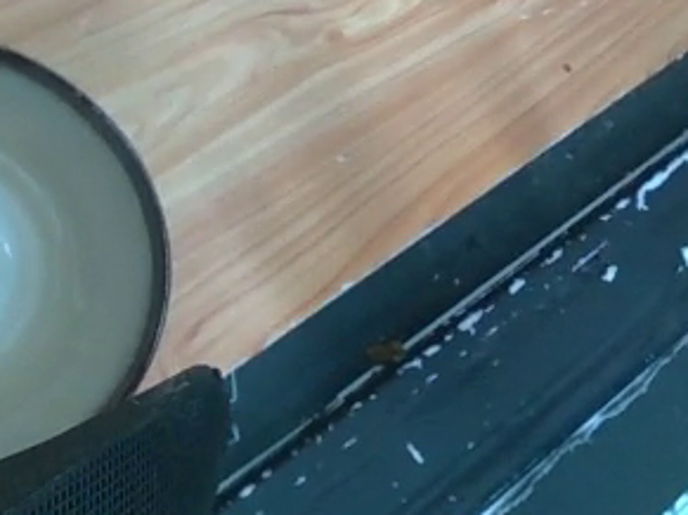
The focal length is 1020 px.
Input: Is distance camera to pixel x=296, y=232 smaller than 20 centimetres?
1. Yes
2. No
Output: 2
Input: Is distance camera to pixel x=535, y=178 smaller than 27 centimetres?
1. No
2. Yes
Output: 1
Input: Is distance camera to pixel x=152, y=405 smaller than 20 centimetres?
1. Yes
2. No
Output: 1
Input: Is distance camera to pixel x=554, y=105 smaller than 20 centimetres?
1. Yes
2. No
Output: 2
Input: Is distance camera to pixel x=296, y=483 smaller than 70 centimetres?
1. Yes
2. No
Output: 1
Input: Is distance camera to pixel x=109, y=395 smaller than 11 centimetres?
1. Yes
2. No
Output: 2
